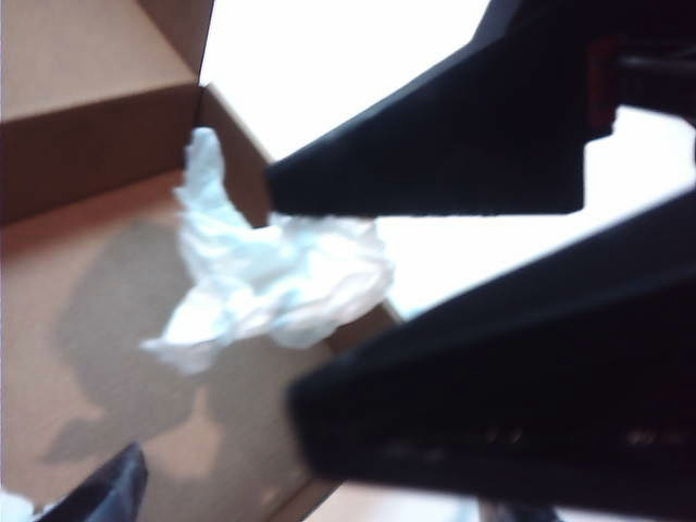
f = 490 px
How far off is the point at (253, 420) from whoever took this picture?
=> 23.2 cm.
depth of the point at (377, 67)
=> 40.8 cm.
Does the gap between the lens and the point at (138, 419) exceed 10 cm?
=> Yes.
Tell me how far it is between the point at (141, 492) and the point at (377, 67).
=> 37.9 cm.
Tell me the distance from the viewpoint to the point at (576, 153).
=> 12.1 cm.
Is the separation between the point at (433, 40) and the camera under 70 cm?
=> Yes.
